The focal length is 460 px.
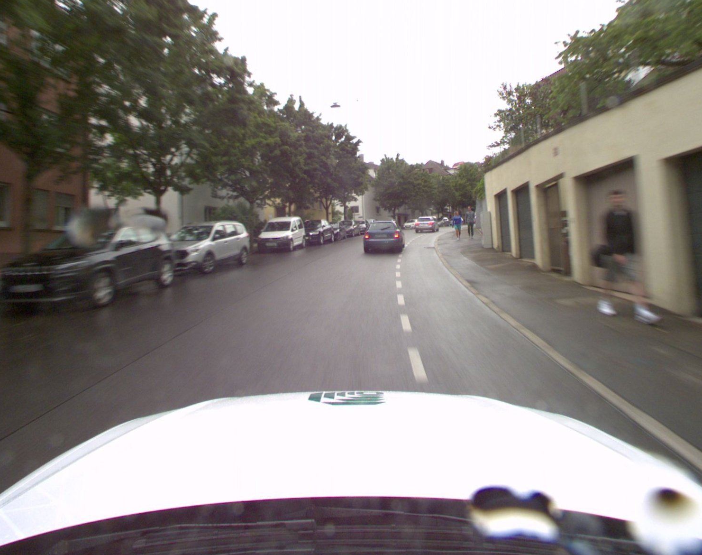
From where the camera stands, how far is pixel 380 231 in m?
19.6

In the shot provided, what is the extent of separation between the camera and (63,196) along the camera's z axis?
16824 mm

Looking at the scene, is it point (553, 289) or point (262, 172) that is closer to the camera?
point (553, 289)

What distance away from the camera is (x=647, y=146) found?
6.93 m

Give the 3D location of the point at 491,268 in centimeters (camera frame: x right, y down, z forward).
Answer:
(386, -29, 1294)

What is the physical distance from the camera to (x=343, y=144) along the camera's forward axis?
39.9 meters

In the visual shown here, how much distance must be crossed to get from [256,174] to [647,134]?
20.7 m

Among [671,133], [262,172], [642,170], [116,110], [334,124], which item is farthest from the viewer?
[334,124]

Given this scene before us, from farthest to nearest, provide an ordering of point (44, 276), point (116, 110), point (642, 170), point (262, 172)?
point (262, 172) > point (116, 110) > point (44, 276) > point (642, 170)

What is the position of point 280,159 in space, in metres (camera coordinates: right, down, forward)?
(-4.29, -6.98, 26.68)

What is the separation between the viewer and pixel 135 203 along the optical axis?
2535 centimetres

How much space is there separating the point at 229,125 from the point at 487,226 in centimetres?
1125

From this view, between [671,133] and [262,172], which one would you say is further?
[262,172]

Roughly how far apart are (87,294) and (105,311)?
50cm

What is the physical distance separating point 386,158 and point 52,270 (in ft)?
198

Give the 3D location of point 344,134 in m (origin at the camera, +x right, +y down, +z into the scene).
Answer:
(-0.71, -13.07, 41.17)

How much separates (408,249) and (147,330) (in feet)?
51.1

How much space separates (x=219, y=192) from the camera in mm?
29273

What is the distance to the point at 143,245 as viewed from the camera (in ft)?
34.2

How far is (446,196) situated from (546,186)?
219 feet

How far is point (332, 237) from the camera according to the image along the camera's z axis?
1230 inches

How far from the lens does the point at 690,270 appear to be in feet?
22.1

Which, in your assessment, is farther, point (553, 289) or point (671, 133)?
point (553, 289)
